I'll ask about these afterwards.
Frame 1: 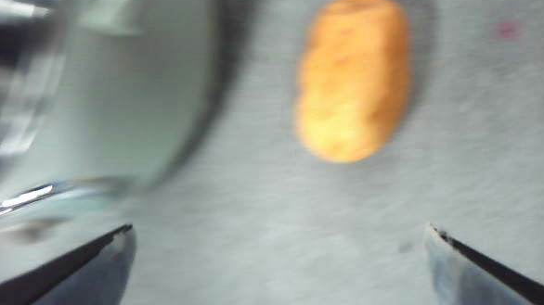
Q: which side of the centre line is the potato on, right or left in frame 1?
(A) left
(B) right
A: (B)
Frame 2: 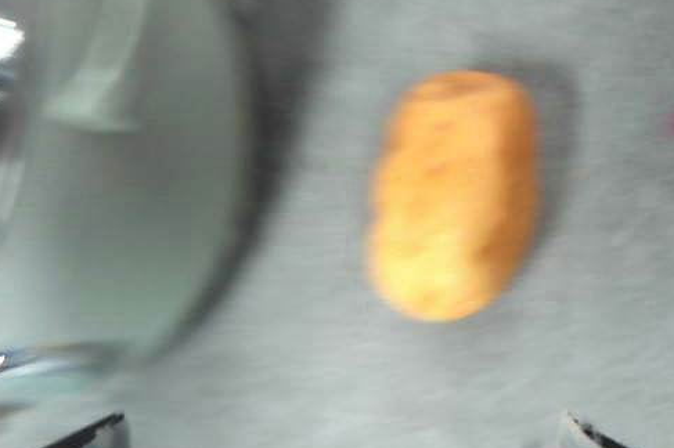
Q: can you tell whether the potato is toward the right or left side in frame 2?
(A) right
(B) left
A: (A)
